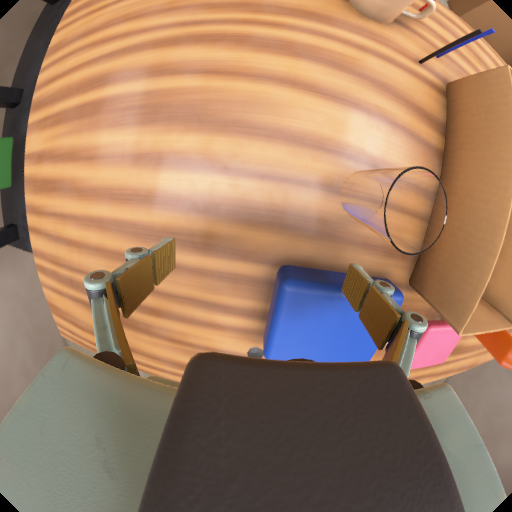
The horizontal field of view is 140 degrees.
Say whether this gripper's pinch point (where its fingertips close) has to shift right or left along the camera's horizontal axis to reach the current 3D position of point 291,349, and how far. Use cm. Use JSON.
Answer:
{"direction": "right", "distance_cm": 3.9}

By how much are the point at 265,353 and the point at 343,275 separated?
142mm

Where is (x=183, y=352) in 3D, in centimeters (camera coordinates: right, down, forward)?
(-13.0, 17.3, 33.3)

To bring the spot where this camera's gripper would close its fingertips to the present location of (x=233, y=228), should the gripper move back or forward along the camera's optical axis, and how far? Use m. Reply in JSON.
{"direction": "forward", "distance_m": 0.043}

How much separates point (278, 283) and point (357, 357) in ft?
0.550

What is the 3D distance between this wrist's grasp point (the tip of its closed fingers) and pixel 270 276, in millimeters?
68

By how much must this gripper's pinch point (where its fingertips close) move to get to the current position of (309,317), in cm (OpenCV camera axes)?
(5.5, 6.0, 2.0)

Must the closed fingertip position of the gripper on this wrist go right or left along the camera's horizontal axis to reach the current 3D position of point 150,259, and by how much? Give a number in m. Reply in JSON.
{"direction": "left", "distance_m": 0.088}

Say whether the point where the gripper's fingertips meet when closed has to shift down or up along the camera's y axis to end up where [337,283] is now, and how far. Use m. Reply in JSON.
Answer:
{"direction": "down", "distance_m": 0.021}

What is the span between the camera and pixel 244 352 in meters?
0.324

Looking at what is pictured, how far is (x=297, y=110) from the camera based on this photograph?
193 mm

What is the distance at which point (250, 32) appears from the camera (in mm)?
152

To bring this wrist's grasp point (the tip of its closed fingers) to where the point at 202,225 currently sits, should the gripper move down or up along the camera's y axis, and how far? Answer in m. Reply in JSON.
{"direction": "up", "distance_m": 0.046}

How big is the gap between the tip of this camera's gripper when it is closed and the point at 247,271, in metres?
0.066

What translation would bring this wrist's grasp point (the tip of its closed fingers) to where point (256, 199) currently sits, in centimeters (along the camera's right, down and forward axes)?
(-0.5, -7.4, 2.9)

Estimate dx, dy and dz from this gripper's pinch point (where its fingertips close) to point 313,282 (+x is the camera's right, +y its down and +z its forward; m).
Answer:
(0.056, 0.019, 0.013)

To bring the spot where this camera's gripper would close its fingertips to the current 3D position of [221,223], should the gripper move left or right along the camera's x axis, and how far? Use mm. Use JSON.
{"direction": "left", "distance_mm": 47}

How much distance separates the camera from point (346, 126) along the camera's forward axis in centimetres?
19.6

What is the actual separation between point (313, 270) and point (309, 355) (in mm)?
114

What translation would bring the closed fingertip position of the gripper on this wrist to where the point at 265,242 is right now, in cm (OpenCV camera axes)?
(0.6, -2.6, 4.8)
